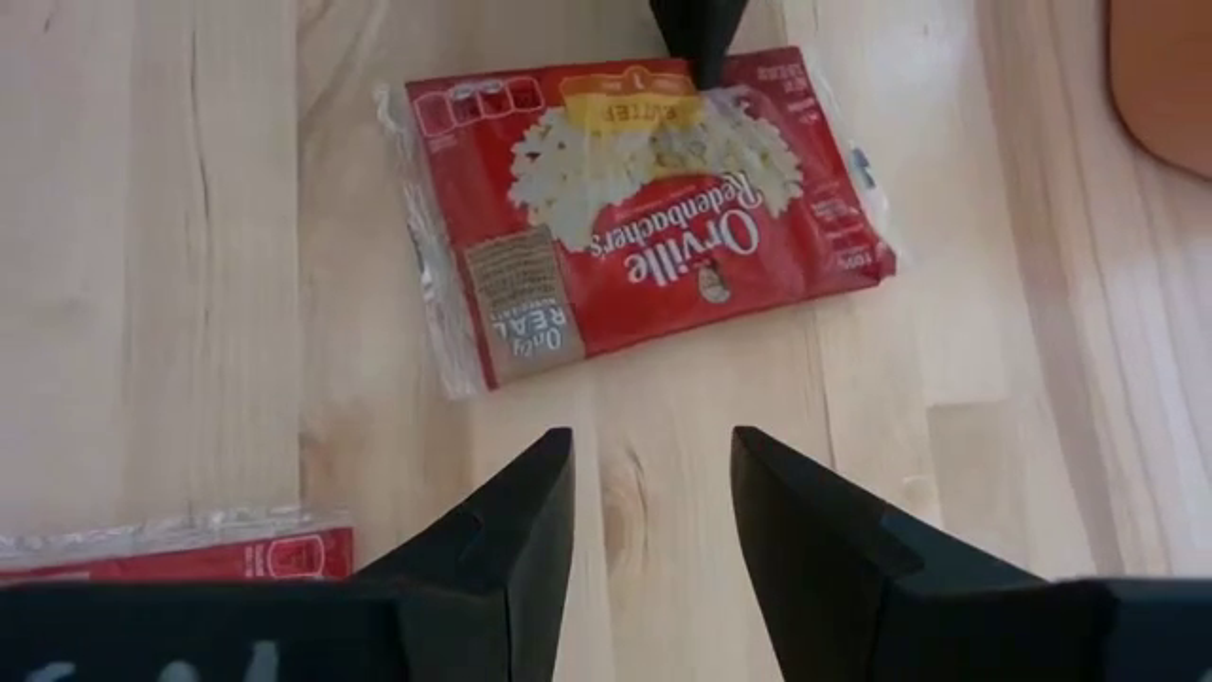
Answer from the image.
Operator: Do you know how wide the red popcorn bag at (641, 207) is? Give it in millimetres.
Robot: 102
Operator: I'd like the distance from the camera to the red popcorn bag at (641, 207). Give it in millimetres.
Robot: 209
